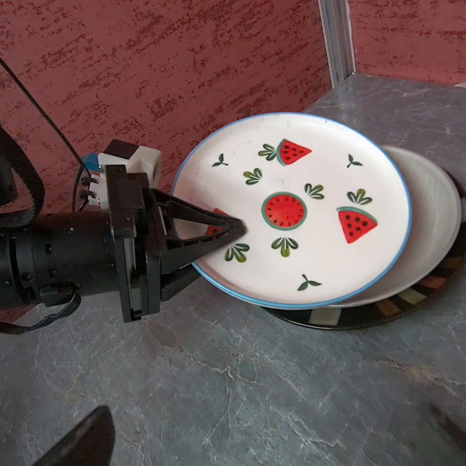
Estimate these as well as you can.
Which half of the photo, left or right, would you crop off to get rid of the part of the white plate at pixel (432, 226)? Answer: Right
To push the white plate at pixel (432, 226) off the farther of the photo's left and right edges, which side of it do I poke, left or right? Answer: Right
